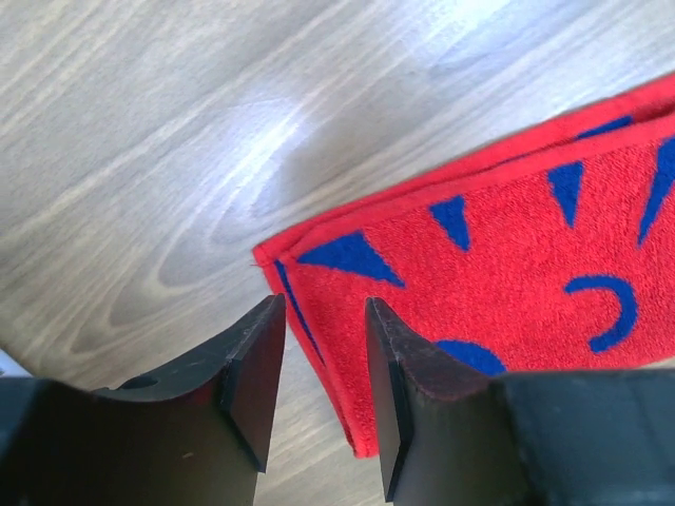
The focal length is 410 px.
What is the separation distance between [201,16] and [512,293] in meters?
0.180

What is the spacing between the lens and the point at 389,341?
0.099 m

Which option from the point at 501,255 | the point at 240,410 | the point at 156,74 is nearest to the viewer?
the point at 240,410

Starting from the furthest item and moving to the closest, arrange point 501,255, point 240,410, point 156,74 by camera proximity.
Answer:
point 501,255 → point 156,74 → point 240,410

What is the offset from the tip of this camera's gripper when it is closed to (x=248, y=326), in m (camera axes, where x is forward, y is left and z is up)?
(-0.038, 0.019, -0.002)

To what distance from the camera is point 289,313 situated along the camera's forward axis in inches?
7.87

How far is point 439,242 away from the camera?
18.8 cm

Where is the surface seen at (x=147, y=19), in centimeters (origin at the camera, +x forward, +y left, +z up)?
(16.0, 7.6, 9.4)

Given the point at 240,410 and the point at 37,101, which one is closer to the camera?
the point at 240,410

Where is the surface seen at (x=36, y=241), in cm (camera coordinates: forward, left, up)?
(18.9, 14.1, 0.8)

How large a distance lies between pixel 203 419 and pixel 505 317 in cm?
17.0

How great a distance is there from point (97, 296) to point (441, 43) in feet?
0.633

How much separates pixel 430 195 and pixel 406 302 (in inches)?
2.03

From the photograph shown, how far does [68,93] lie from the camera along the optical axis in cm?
16.9

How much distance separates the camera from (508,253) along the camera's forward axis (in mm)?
190

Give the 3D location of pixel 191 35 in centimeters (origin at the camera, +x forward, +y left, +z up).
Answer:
(16.3, 5.9, 8.9)

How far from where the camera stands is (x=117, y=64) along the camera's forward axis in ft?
0.543

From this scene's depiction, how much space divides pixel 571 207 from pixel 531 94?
2.07 inches

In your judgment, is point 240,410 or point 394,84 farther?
point 394,84

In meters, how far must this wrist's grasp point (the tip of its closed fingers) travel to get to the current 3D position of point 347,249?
0.045

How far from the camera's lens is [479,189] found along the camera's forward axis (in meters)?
0.180

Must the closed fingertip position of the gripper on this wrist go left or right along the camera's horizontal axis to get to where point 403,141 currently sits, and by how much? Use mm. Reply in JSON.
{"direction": "right", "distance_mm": 33}

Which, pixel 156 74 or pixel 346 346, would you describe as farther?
pixel 346 346

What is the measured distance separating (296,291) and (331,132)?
7.4 centimetres

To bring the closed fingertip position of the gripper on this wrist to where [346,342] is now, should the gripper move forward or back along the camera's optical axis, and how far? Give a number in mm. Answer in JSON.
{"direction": "forward", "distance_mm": 54}

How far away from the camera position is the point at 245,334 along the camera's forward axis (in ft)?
0.344

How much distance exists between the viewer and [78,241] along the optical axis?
18.9cm
